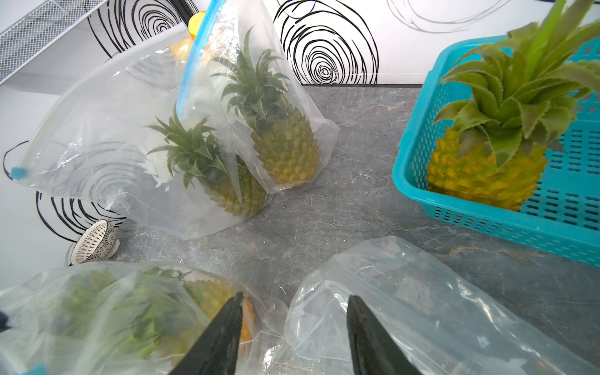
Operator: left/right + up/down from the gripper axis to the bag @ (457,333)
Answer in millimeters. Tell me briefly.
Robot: It's 182 mm right and 154 mm down.
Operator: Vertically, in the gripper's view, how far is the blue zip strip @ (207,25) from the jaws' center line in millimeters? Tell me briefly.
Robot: Approximately 135 mm up.
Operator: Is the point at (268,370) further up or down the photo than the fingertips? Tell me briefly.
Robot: The point at (268,370) is further down in the photo.
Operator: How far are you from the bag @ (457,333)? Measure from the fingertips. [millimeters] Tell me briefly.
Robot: It measures 251 mm.
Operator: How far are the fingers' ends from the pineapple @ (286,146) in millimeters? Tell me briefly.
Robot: My estimate: 270 mm.
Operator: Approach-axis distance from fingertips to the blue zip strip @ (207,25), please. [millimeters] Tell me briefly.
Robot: The blue zip strip @ (207,25) is 226 mm ahead.
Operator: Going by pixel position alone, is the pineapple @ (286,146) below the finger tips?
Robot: No.
